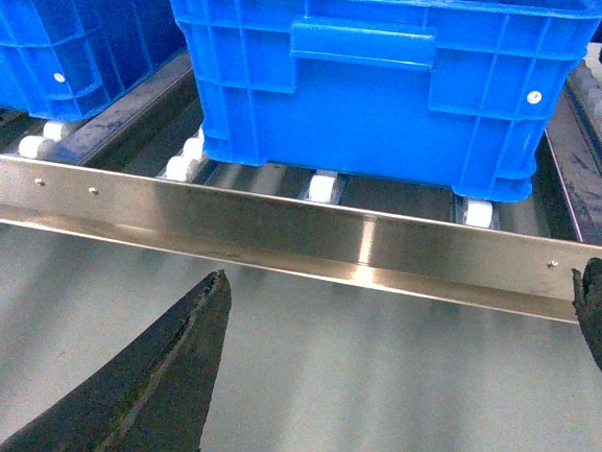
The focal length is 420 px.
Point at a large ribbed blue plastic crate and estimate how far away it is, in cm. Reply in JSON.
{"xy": [385, 76], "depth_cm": 31.5}
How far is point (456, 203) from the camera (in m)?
0.390
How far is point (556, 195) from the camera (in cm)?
39.7
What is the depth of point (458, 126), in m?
0.324
